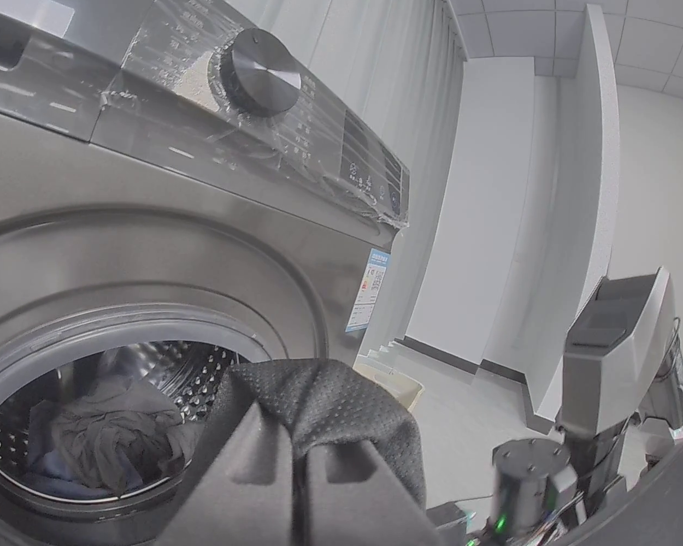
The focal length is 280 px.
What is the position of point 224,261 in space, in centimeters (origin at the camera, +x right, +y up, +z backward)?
(-8.7, 0.7, -19.9)

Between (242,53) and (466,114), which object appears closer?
(242,53)

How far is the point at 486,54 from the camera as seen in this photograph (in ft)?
7.327

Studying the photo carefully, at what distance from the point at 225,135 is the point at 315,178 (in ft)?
0.298

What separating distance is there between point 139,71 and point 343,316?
0.319m

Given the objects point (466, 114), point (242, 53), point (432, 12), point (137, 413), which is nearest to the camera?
point (242, 53)

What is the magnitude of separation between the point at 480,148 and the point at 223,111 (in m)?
2.812

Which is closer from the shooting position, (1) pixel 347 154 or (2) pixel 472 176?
(1) pixel 347 154

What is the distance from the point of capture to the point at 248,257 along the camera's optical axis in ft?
0.703

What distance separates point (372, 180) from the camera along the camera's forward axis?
1.002ft

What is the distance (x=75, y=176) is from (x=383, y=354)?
230.6 cm

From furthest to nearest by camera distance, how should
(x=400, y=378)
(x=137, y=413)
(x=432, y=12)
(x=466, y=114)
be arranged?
1. (x=466, y=114)
2. (x=432, y=12)
3. (x=400, y=378)
4. (x=137, y=413)

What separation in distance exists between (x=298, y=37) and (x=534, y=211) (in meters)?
2.388

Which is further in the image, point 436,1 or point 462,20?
point 462,20

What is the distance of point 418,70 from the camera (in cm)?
153.0

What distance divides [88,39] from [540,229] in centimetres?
286.6

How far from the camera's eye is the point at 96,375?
0.345 meters

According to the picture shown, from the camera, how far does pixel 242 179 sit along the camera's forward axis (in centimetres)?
17.5

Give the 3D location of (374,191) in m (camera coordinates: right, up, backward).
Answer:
(0.038, 0.089, -0.310)

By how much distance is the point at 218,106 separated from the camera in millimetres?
136

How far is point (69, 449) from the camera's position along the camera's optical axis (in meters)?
0.238

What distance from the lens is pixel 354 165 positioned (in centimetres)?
27.1

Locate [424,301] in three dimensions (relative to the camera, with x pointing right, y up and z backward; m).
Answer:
(0.757, -0.264, -2.603)
